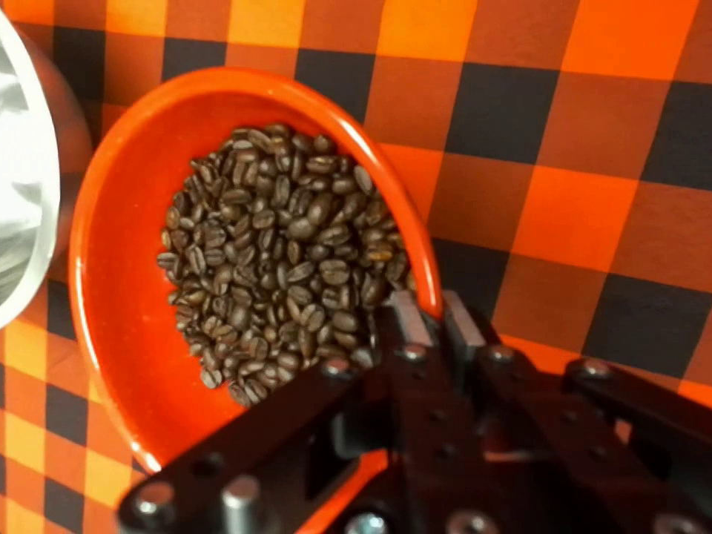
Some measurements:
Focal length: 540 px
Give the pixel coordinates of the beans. 278,253
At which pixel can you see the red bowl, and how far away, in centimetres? 126,289, 23 cm
